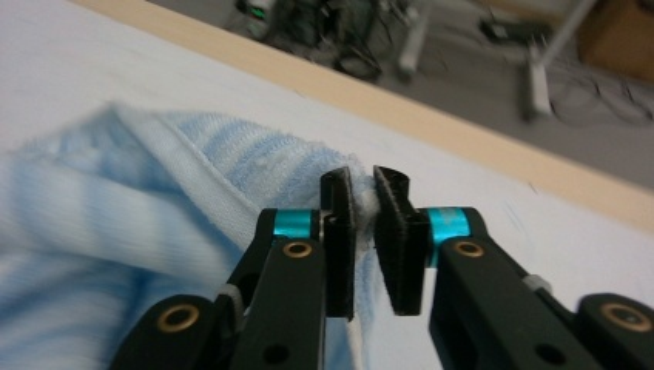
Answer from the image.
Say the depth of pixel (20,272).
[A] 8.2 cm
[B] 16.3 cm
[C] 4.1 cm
[B] 16.3 cm
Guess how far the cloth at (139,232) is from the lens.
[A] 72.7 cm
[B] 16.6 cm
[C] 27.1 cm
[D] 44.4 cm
[B] 16.6 cm
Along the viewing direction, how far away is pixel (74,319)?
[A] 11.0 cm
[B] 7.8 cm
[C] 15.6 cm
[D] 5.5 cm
[C] 15.6 cm
